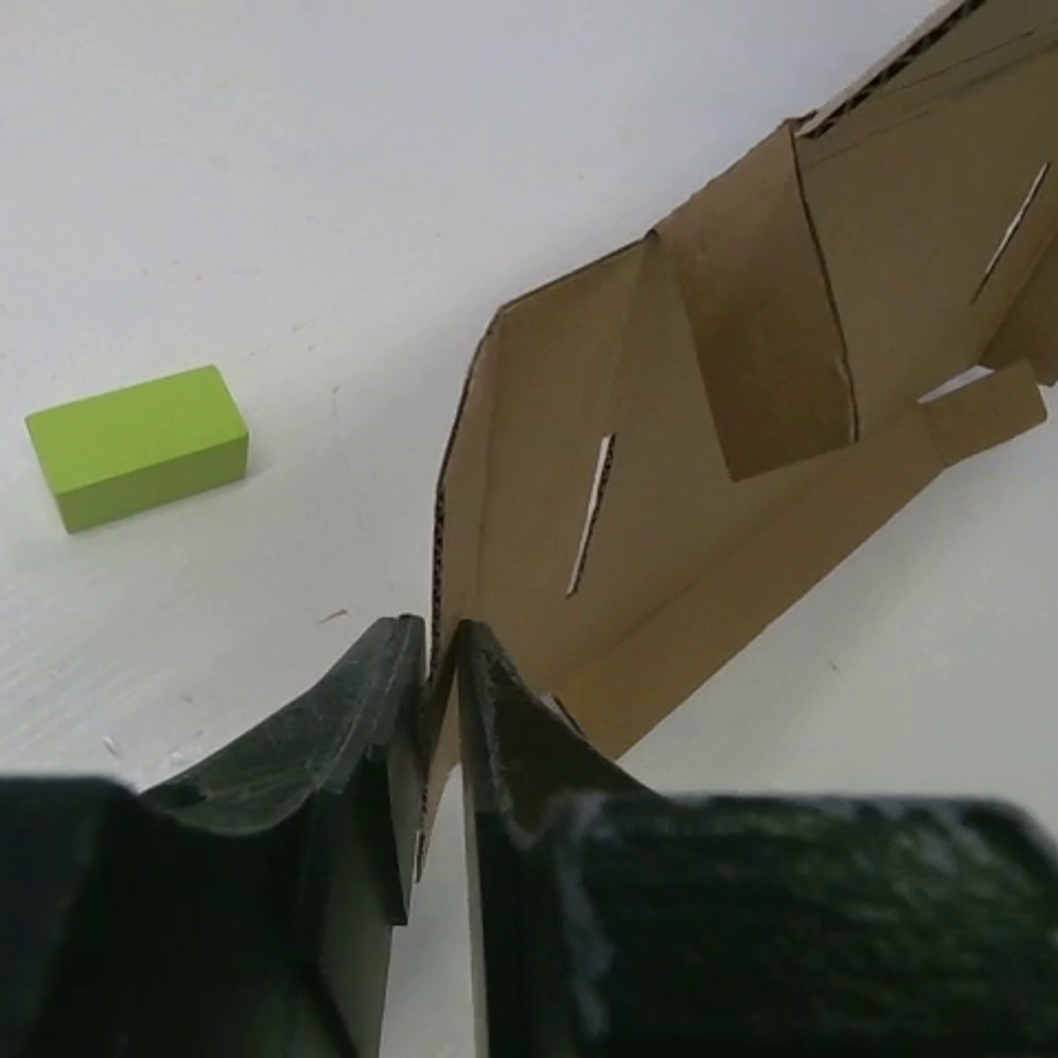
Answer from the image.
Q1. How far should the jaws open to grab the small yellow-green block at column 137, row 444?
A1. 32mm wide.

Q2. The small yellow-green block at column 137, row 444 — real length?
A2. Around 51mm, longest side.

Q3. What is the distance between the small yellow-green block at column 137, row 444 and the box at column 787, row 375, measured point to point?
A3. Looks like 158mm.

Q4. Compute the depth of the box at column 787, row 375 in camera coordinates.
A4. I'd estimate 145mm.

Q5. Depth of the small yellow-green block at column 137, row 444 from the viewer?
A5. Around 221mm.

